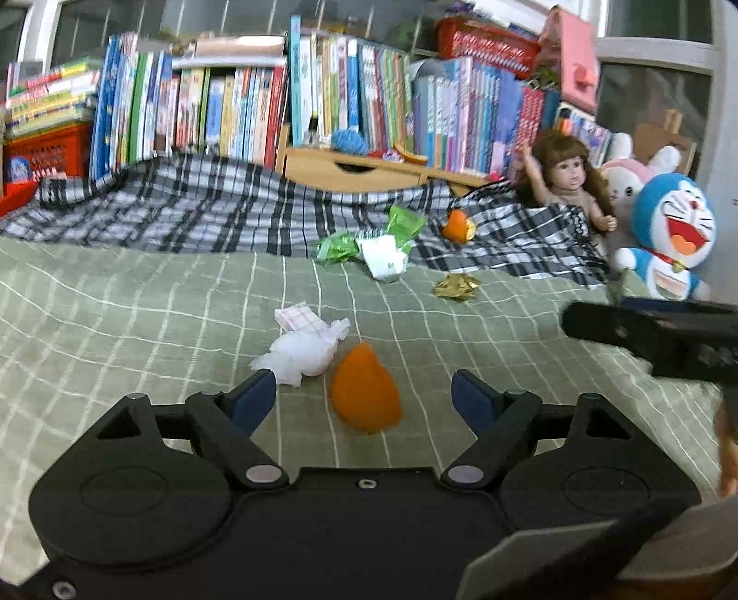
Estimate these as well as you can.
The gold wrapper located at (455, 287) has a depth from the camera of 0.332 m.
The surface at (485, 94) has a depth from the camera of 0.556 m.
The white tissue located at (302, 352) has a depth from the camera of 0.209 m.
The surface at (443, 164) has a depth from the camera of 0.595 m.
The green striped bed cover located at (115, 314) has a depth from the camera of 0.214 m.
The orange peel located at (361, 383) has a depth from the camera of 0.188 m.
